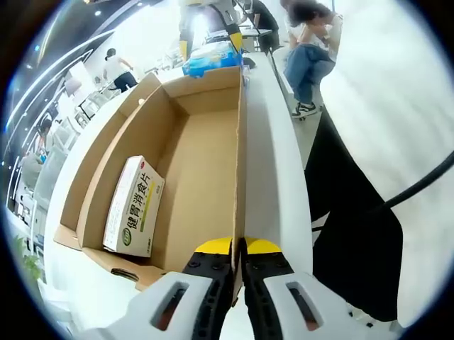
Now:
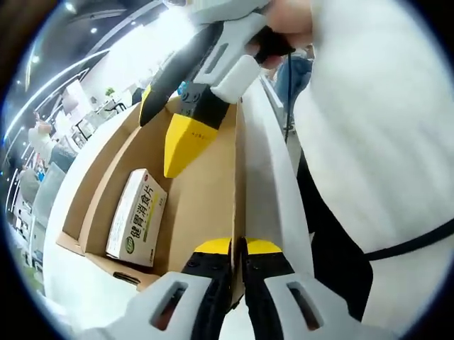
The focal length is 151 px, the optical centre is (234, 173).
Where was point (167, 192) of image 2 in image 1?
[165, 178]
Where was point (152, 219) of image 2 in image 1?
[149, 208]
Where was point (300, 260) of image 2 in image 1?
[298, 260]
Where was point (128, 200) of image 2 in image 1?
[124, 190]
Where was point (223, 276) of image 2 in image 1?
on the gripper
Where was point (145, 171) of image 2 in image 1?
[141, 158]
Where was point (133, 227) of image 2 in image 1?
[129, 218]
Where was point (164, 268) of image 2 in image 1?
[162, 257]
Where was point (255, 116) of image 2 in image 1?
[262, 100]
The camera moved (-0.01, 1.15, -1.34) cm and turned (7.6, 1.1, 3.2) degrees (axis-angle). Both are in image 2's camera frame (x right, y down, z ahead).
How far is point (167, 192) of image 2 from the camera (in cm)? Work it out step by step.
In image 1: (165, 178)
Lens distortion: too large to triangulate
Depth ≈ 22.4 cm
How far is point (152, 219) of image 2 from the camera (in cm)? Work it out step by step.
In image 1: (149, 208)
Lens distortion: too large to triangulate
Depth ≈ 17.4 cm
